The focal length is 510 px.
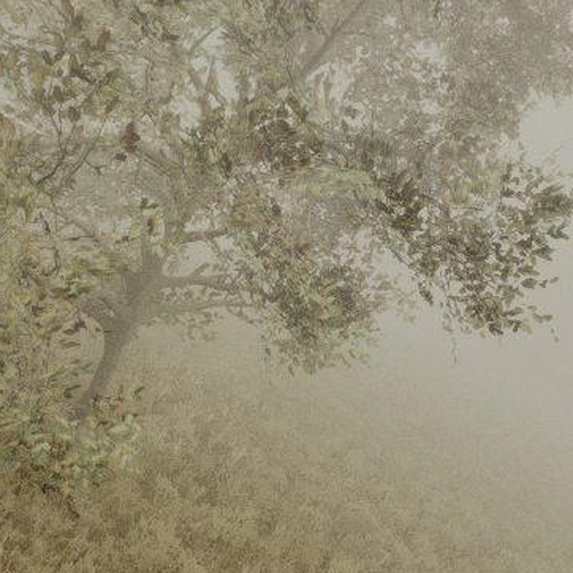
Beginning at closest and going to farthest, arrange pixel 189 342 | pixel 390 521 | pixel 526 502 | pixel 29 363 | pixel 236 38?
1. pixel 236 38
2. pixel 29 363
3. pixel 390 521
4. pixel 189 342
5. pixel 526 502

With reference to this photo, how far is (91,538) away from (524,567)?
31.5ft

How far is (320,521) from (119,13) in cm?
831

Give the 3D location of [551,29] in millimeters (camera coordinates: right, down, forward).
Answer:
(4146, -4035, 7050)

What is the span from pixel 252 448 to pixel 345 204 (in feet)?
17.5

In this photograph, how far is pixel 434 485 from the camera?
14.6 m

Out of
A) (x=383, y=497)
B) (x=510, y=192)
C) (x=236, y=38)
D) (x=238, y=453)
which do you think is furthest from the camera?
(x=383, y=497)

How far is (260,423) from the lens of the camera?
1265cm

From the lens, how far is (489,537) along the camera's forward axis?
1212 centimetres

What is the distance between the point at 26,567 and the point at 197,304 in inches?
158

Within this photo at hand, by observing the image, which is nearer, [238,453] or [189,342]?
[238,453]

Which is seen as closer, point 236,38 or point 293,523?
point 236,38

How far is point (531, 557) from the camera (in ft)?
40.8

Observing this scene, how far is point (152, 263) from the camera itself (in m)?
8.45

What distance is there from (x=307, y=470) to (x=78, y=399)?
4871 millimetres

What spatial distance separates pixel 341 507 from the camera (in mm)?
10152

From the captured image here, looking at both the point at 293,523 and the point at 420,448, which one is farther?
the point at 420,448

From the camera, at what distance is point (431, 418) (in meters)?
20.9

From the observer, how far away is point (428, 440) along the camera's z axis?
707 inches

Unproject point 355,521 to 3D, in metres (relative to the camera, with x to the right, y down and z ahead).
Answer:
(1.34, 4.29, 9.68)

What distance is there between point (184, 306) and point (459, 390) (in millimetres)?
26743
